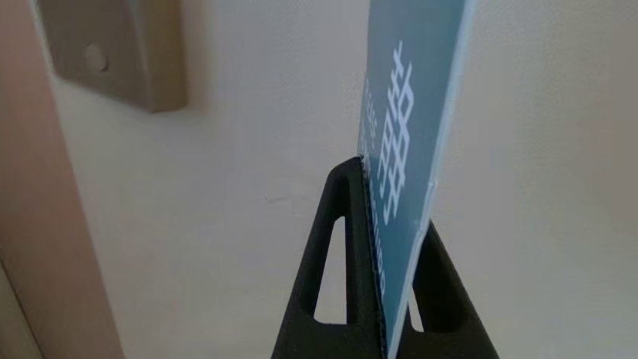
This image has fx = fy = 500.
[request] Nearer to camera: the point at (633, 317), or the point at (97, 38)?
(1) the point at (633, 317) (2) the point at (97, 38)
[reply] 1
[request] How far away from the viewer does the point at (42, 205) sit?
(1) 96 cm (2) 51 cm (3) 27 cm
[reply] 2
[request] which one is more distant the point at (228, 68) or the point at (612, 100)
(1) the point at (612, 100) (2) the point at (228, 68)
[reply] 2
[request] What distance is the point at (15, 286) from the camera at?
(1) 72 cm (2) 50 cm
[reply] 1
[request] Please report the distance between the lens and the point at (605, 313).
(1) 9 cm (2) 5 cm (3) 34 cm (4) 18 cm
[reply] 4
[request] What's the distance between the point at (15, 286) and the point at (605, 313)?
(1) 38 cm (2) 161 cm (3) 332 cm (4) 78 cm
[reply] 4
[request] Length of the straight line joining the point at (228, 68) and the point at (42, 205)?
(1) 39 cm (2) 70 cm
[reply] 1
